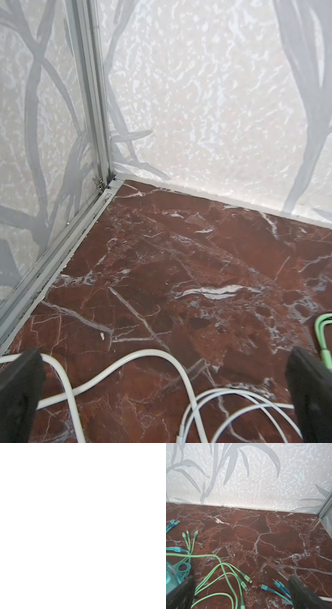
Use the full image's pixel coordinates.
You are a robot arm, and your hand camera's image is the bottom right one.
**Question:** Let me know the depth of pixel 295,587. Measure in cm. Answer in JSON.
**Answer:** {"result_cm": 8.4}

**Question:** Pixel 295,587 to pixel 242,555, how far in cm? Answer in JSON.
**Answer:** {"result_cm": 22.2}

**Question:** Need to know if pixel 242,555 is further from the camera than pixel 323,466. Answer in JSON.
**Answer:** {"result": false}

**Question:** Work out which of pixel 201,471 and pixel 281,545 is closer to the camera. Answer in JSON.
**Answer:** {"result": "pixel 281,545"}

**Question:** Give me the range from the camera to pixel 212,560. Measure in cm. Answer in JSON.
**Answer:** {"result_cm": 27.3}

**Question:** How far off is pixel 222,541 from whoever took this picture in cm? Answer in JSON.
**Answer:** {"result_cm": 32.3}

